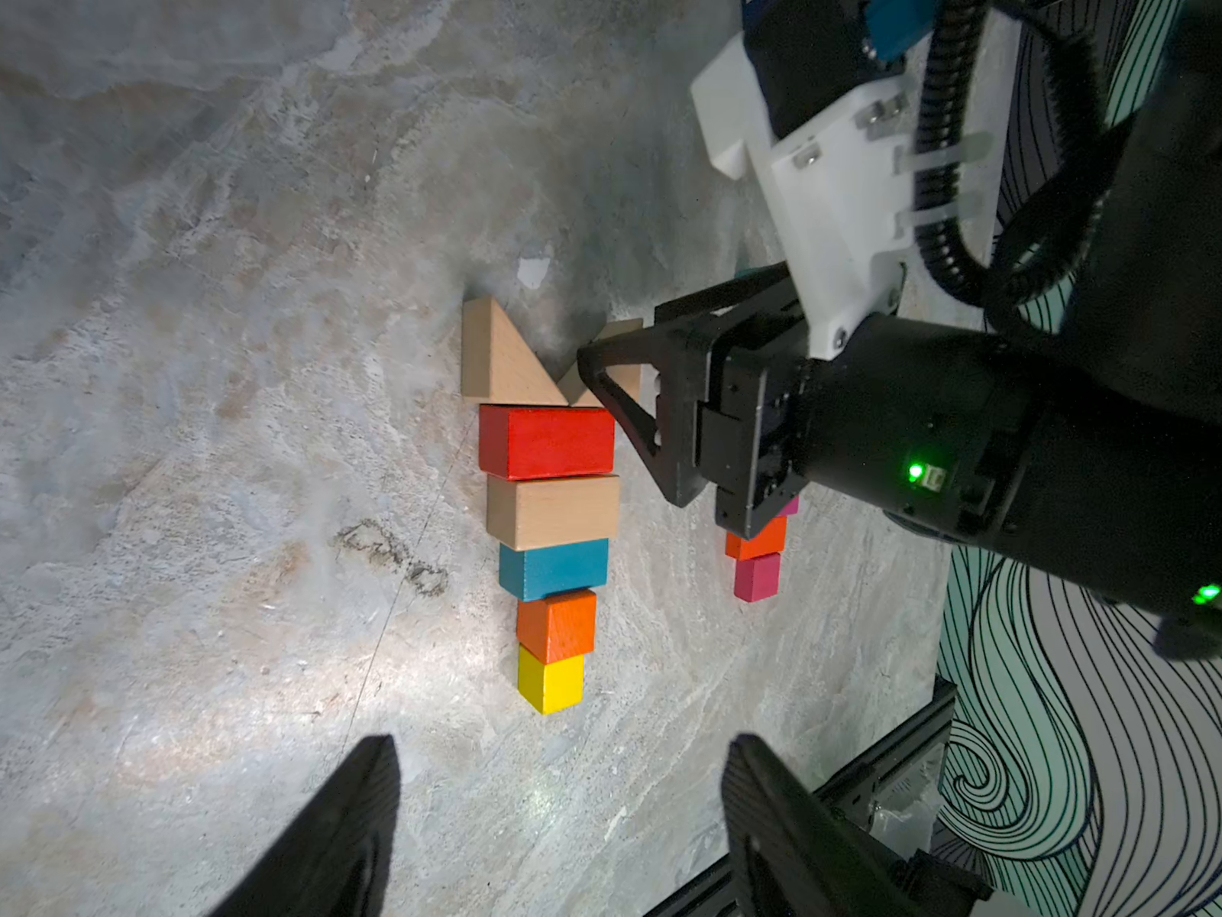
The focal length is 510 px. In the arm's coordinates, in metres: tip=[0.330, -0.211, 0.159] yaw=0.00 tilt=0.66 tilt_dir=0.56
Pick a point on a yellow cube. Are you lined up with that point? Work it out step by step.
Yellow cube: at (553, 685)
Spot straight below the gripper: (363, 553)
Offset right in the image ~ 0.082 m
Offset up in the image ~ -0.072 m
Image right, in the arm's axes = (cos(yaw), sin(yaw)) = (cos(0.00), sin(0.00)) = (1.000, 0.000)
Image up, in the arm's axes = (-sin(yaw), cos(yaw)) = (0.000, 1.000)
Move = offset right * image right + offset up * image up = 0.082 * (1.000, 0.000) + (-0.072) * (0.000, 1.000) = (0.082, -0.072) m
Goal = tip + move = (0.330, -0.211) + (0.082, -0.072) = (0.412, -0.283) m
Length of the move = sqrt(0.082**2 + (-0.072)**2) = 0.109 m
Lined up (within 0.02 m)? 0.109 >= 0.02, so no
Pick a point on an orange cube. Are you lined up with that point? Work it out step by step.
Orange cube: at (553, 622)
Spot straight below the gripper: (363, 553)
Offset right in the image ~ 0.080 m
Offset up in the image ~ -0.039 m
Image right, in the arm's axes = (cos(yaw), sin(yaw)) = (cos(0.00), sin(0.00)) = (1.000, 0.000)
Image up, in the arm's axes = (-sin(yaw), cos(yaw)) = (0.000, 1.000)
Move = offset right * image right + offset up * image up = 0.080 * (1.000, 0.000) + (-0.039) * (0.000, 1.000) = (0.080, -0.039) m
Goal = tip + move = (0.330, -0.211) + (0.080, -0.039) = (0.410, -0.250) m
Length of the move = sqrt(0.080**2 + (-0.039)**2) = 0.089 m
Lined up (within 0.02 m)? 0.089 >= 0.02, so no
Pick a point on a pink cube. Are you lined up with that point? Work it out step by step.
Pink cube: at (757, 575)
Spot straight below the gripper: (363, 553)
Offset right in the image ~ 0.253 m
Offset up in the image ~ -0.053 m
Image right, in the arm's axes = (cos(yaw), sin(yaw)) = (cos(0.00), sin(0.00)) = (1.000, 0.000)
Image up, in the arm's axes = (-sin(yaw), cos(yaw)) = (0.000, 1.000)
Move = offset right * image right + offset up * image up = 0.253 * (1.000, 0.000) + (-0.053) * (0.000, 1.000) = (0.253, -0.053) m
Goal = tip + move = (0.330, -0.211) + (0.253, -0.053) = (0.583, -0.264) m
Length of the move = sqrt(0.253**2 + (-0.053)**2) = 0.258 m
Lined up (within 0.02 m)? 0.258 >= 0.02, so no
